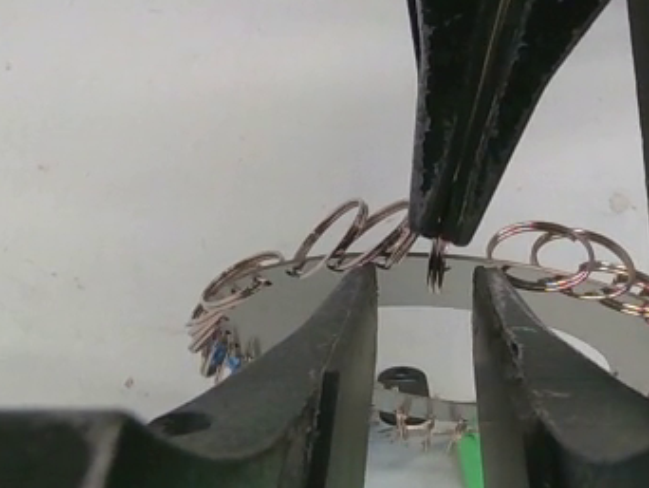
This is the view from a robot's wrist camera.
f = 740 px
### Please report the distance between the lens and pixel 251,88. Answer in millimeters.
Approx. 434 mm.

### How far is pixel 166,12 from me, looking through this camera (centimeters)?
Approx. 46.7 cm.

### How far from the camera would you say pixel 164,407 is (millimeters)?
Approx. 359 mm.

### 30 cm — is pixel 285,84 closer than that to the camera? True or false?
False.

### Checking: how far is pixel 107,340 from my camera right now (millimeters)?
Approx. 378 mm.

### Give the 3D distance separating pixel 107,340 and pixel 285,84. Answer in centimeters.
Approx. 17.0 cm.

